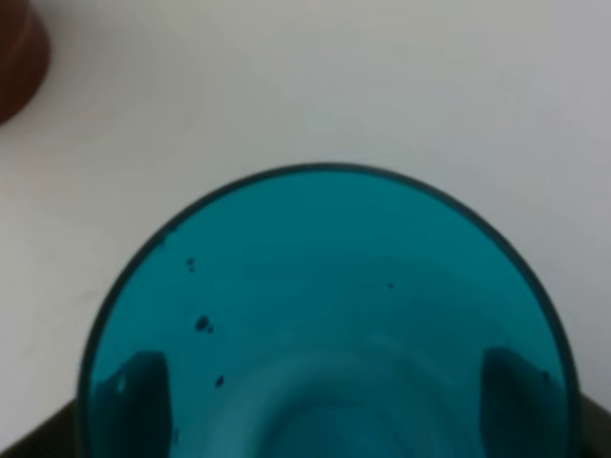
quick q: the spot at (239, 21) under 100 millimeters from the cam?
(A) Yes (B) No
B
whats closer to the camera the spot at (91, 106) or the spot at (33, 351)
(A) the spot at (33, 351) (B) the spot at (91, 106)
A
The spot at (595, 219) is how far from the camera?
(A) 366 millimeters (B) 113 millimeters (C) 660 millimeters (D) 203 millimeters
D
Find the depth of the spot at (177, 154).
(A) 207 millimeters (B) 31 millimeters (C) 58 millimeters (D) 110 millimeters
A
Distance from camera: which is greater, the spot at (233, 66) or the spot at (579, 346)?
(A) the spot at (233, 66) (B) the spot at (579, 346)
A
